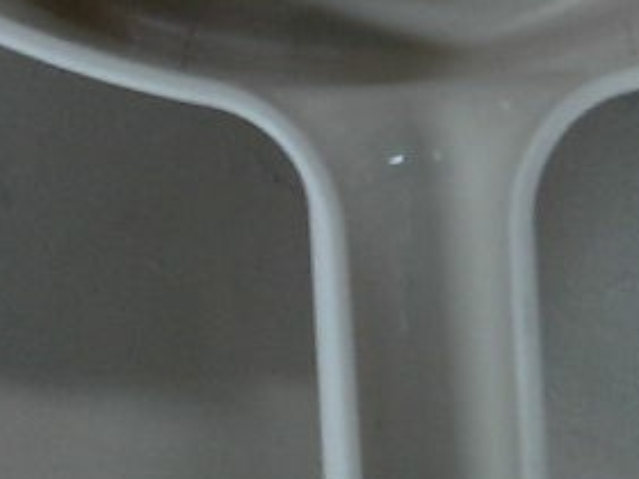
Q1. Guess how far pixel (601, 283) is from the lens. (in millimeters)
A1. 237 mm

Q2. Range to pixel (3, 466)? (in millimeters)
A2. 236 mm

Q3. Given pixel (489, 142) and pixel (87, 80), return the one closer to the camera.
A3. pixel (489, 142)

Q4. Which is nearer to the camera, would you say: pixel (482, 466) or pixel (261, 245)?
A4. pixel (482, 466)

